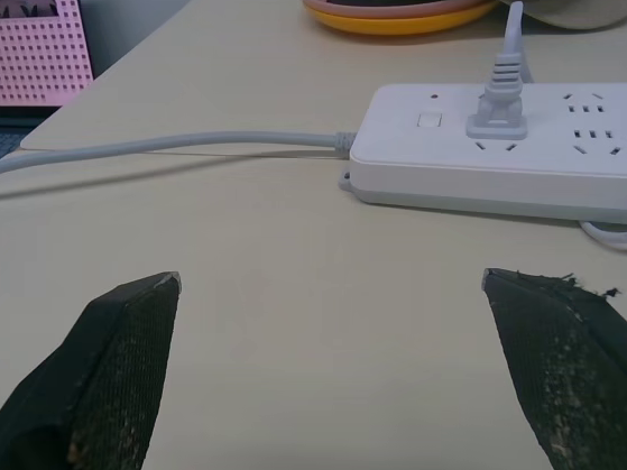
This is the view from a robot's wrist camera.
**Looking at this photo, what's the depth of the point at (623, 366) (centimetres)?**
Approximately 6.1cm

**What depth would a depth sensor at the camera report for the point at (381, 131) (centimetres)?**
Approximately 25.0cm

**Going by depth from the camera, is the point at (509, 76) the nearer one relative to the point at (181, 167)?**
Yes

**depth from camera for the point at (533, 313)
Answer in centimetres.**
Approximately 8.1cm

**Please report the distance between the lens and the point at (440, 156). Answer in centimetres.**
Approximately 22.5cm

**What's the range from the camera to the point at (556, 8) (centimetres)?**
Approximately 39.2cm

